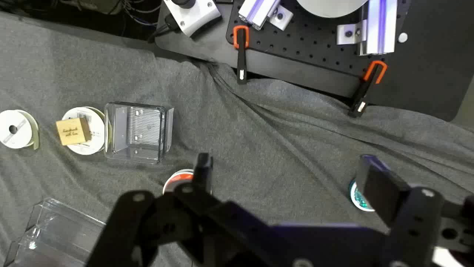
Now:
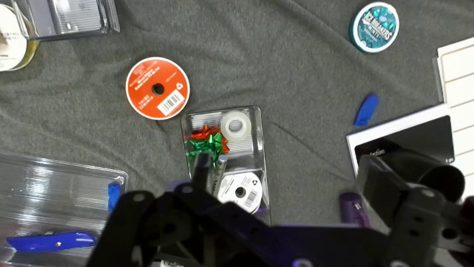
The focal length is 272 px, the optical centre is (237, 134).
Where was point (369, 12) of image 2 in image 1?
hidden
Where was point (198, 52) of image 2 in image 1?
[224, 173]
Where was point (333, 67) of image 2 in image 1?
[330, 211]
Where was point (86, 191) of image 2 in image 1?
hidden
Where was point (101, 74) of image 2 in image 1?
[149, 170]
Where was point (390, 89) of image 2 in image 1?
hidden
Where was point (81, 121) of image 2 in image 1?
hidden
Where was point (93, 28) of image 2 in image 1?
[152, 143]
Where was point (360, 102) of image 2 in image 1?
hidden
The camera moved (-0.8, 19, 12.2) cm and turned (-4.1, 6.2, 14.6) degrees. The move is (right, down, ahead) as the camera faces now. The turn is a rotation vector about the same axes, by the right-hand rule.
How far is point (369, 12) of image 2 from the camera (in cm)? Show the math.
In image 1: hidden, so can't triangulate
Estimated depth ~ 44.0 cm
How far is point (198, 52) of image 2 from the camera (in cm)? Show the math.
In image 1: (224, 173)
Lens distortion: small
Corrected for the turn = (224, 173) rotated by (4.1, -6.2, -14.6) degrees = (203, 160)
Parallax in y = 160 - 52 = 108 px
Pixels from centre = 160 - 134 = 26 px
Depth = (focal length * move down - pixels from centre * move ahead) / parallax = (272 * 19 - 26 * 12.2) / 108 = (5168 - 317.2) / 108 = 4850.8 / 108 = 44.9 cm
